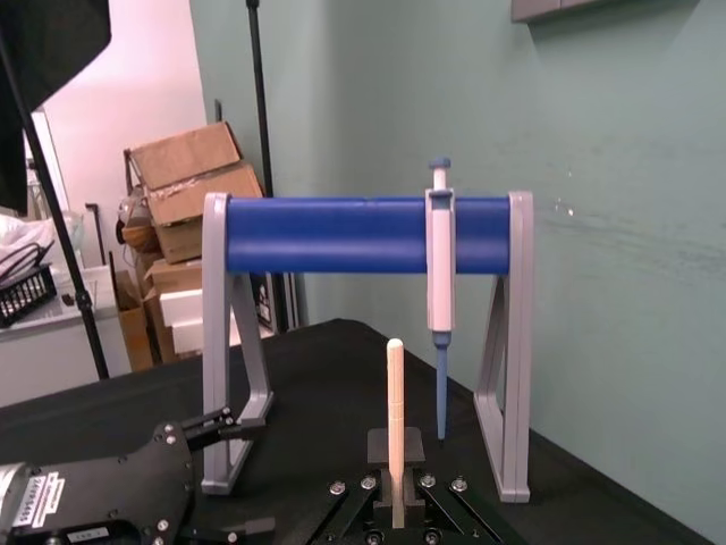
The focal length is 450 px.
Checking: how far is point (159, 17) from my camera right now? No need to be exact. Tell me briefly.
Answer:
217 cm from the camera.
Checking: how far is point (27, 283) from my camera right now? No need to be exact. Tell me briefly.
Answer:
105 cm from the camera.
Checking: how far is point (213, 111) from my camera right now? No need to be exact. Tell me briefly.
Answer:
223 cm from the camera.
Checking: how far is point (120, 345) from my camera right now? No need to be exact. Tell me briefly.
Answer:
111 cm from the camera.
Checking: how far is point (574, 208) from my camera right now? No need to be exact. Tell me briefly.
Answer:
70 cm from the camera.
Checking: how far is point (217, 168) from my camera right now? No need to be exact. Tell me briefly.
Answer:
164 cm from the camera.
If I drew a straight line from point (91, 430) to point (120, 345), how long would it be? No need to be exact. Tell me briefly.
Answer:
Roughly 66 cm in a straight line.
